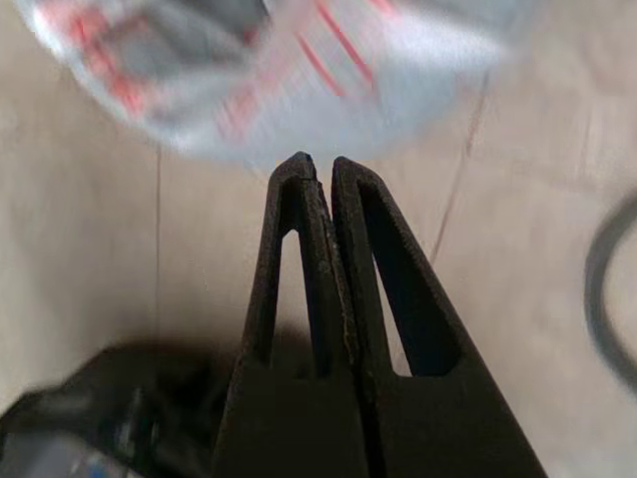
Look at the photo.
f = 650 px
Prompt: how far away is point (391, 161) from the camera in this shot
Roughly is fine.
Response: roughly 57 cm

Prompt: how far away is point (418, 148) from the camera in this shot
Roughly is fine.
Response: roughly 55 cm

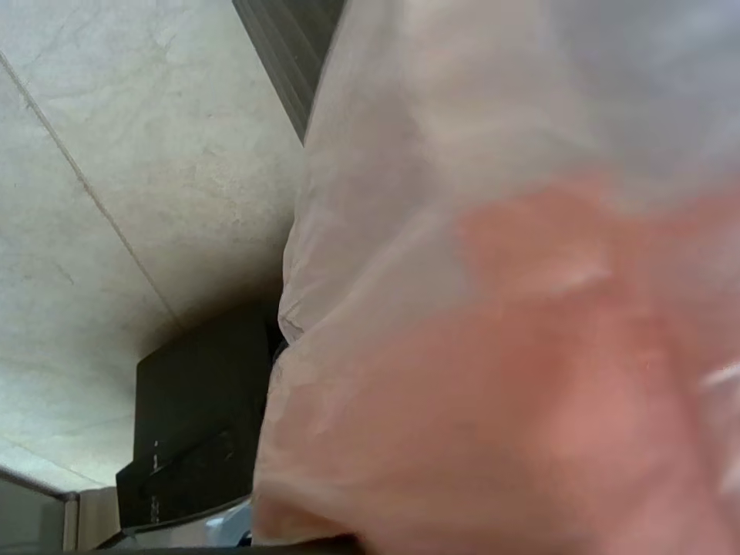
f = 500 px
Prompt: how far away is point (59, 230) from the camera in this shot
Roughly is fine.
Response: roughly 42 cm

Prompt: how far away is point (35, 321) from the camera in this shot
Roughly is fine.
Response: roughly 51 cm

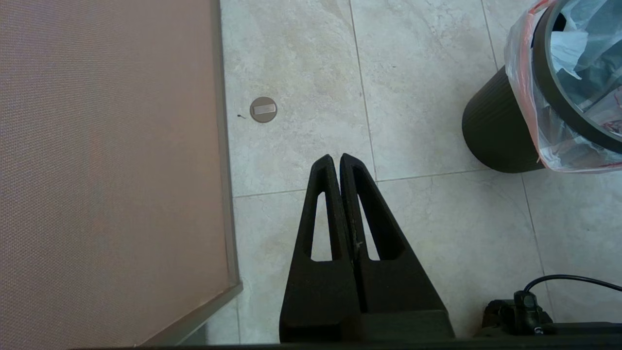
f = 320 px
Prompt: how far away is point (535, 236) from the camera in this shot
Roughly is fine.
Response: roughly 64 cm

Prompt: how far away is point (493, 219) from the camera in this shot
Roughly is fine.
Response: roughly 64 cm

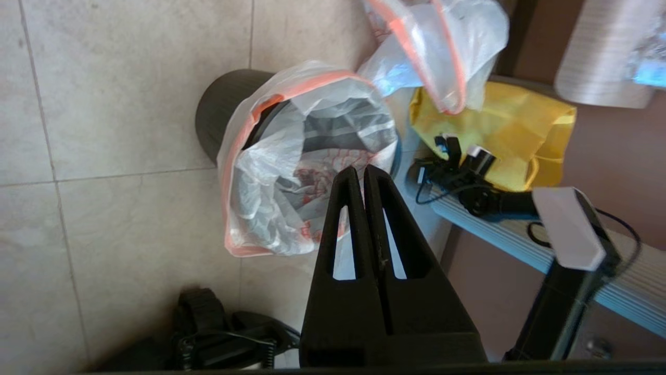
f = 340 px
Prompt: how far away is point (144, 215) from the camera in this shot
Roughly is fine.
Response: roughly 61 cm

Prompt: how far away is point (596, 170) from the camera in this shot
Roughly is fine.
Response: roughly 89 cm

